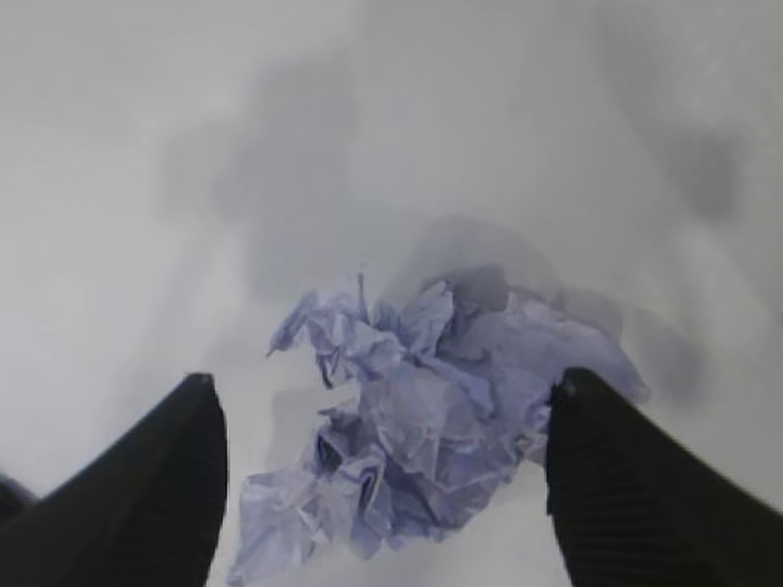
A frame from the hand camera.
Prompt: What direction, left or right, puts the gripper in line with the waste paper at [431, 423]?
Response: Right, as far as I can tell.

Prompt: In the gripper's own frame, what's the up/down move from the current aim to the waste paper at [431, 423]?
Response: It's 0.025 meters down.

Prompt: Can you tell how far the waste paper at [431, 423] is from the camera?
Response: It's roughly 0.154 meters from the lens.

